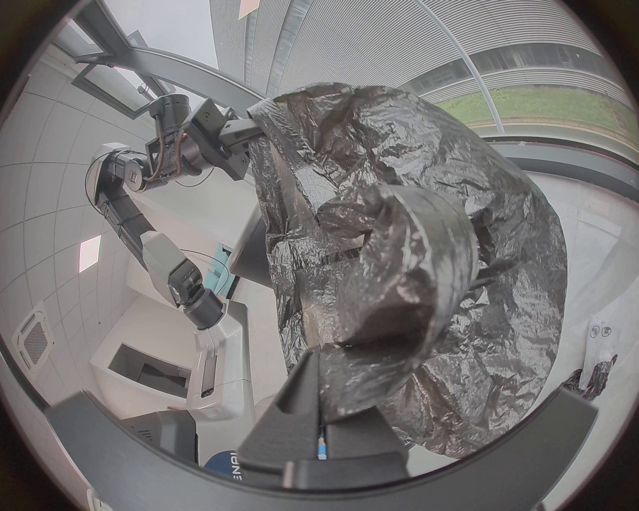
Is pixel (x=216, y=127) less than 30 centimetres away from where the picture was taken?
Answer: Yes
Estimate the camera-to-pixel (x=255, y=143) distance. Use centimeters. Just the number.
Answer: 16.1
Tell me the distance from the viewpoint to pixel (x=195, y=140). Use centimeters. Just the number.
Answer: 13.7
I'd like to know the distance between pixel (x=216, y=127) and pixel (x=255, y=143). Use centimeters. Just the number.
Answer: 5.0
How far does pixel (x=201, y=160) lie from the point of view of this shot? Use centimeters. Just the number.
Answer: 17.2
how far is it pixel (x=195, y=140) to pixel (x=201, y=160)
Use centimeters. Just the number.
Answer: 3.8
